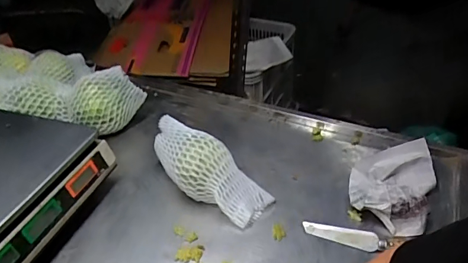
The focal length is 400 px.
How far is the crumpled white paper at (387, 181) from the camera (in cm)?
68.0
